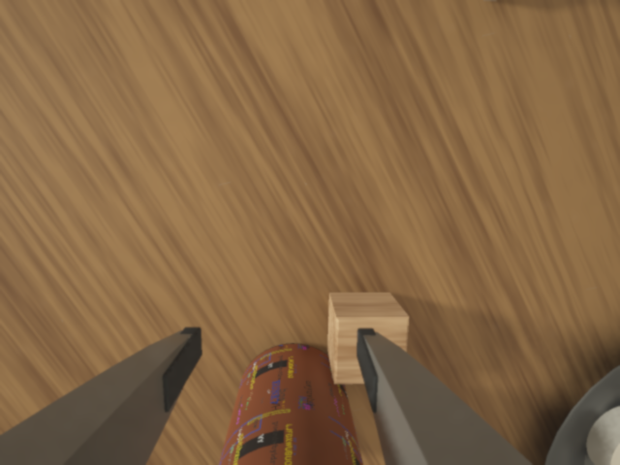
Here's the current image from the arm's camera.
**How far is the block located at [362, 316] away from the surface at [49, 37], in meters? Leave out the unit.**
0.243

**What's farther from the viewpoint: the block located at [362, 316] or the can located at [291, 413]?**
block

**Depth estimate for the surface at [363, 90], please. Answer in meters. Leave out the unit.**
0.205

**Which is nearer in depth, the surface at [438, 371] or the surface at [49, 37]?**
surface at [49, 37]

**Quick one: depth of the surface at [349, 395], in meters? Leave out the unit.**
0.240

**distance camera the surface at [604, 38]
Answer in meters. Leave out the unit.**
0.206

